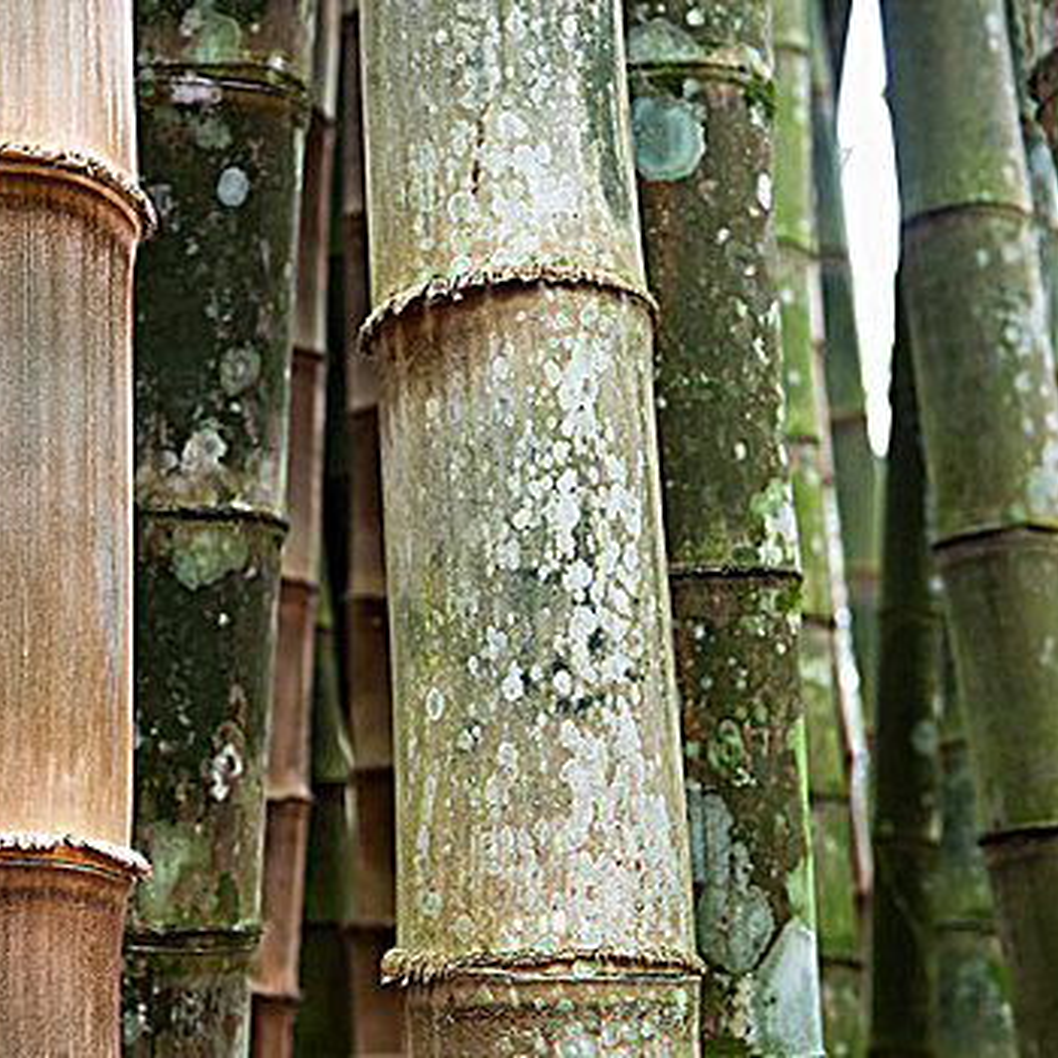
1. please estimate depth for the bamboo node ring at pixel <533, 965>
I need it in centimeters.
128 cm
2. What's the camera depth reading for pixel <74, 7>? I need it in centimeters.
131 cm
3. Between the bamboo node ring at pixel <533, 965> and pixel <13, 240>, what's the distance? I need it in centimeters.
39 cm
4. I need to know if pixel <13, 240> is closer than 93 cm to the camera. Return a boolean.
false
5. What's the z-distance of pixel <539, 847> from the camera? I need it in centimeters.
130 cm
